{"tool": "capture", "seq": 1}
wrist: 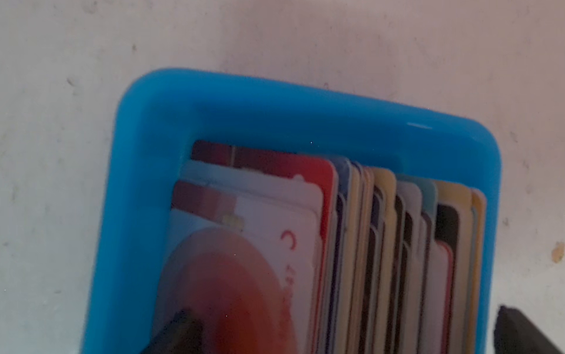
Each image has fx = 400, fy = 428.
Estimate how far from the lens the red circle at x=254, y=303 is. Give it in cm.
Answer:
9.3
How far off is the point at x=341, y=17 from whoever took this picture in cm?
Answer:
13.2
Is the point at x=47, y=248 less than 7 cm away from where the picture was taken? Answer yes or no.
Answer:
no
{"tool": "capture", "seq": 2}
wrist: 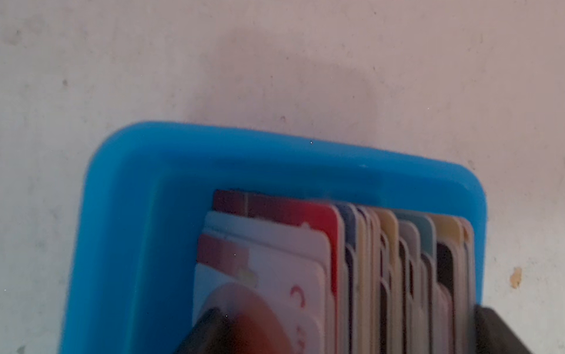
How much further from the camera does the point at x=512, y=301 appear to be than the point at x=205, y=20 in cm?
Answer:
3.1
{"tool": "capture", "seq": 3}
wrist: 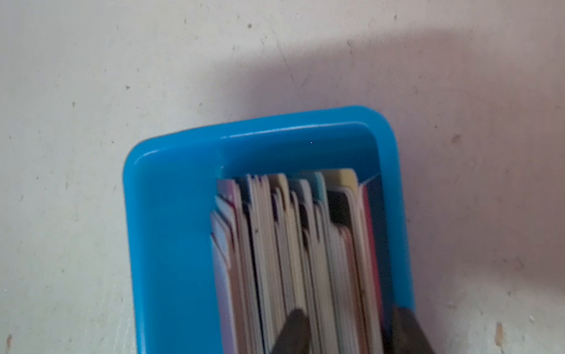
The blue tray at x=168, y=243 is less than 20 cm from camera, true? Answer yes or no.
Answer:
yes
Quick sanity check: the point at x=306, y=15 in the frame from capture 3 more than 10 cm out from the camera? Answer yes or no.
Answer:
yes
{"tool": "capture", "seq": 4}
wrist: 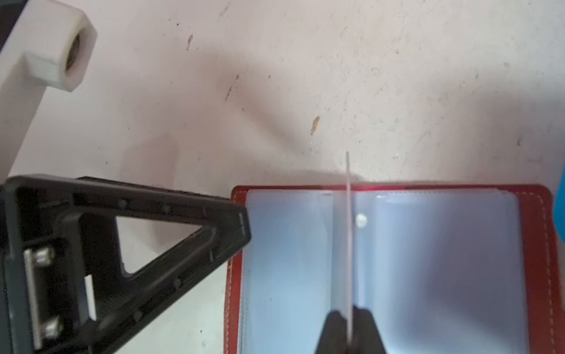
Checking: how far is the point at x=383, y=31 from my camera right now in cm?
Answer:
18.1
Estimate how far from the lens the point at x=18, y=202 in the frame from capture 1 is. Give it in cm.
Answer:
12.8
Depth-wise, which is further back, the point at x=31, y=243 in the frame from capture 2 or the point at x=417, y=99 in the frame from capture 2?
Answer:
point at x=417, y=99 in the frame from capture 2
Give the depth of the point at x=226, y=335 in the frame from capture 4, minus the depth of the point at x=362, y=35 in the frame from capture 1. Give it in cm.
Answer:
9.9
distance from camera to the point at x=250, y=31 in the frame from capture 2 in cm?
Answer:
12.7
